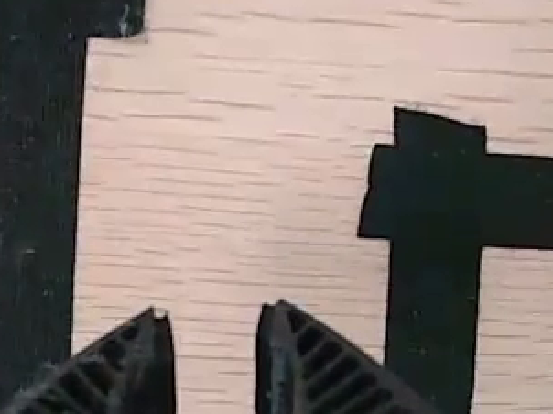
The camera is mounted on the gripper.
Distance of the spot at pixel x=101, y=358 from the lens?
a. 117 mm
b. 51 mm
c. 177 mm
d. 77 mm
a

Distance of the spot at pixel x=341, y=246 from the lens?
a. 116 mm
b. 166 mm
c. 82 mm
b

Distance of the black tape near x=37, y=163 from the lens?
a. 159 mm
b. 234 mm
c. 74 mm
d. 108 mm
a

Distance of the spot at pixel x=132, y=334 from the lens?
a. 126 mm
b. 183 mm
a

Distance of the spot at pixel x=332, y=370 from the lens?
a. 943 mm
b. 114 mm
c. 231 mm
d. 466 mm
b

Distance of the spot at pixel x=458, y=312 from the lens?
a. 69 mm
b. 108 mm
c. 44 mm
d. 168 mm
d

